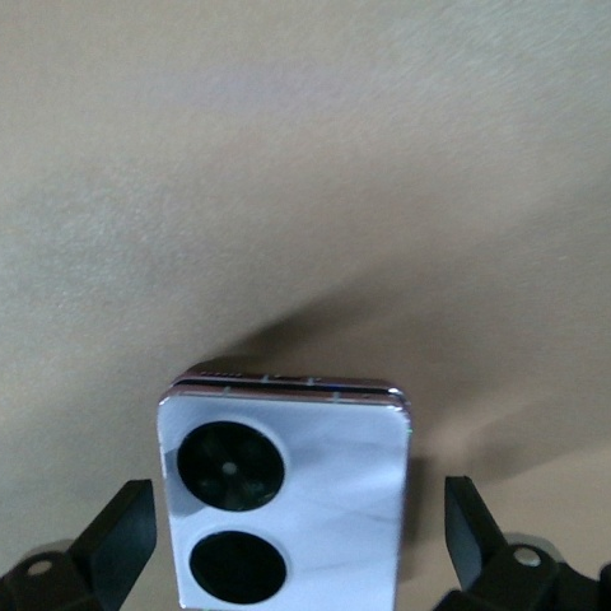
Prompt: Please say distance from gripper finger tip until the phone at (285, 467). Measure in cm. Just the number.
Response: 2.5

